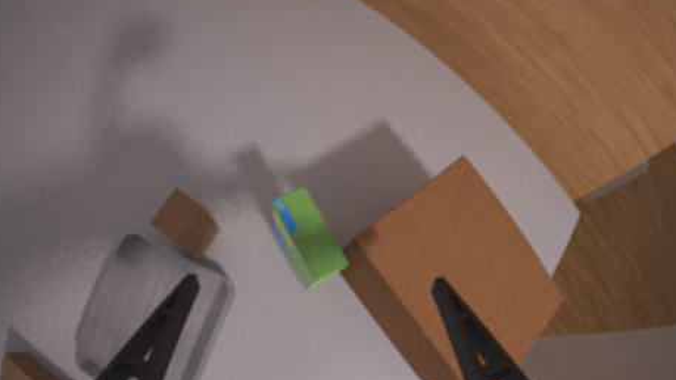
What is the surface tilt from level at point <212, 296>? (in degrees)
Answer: 0
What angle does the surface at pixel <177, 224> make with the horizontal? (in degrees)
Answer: 1
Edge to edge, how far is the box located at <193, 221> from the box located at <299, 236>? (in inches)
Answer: 1.9
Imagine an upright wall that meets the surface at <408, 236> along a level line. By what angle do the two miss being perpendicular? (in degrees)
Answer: 0
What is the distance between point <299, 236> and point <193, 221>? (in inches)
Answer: 2.9
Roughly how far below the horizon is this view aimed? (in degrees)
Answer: 66
